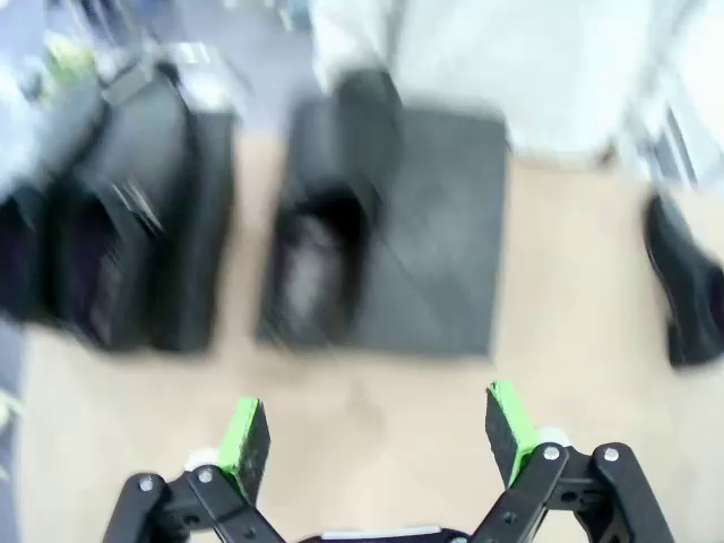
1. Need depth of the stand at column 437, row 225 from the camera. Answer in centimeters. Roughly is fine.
The stand at column 437, row 225 sits about 34 cm away.
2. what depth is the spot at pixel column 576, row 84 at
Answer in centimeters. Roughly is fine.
It's about 38 cm away.
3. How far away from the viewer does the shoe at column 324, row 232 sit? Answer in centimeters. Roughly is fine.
It's about 31 cm away.
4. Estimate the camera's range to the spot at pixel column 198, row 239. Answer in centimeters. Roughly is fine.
It's roughly 33 cm from the lens.
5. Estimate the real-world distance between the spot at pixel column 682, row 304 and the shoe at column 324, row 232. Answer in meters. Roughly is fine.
That's roughly 0.41 m.
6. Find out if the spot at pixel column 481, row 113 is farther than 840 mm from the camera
no
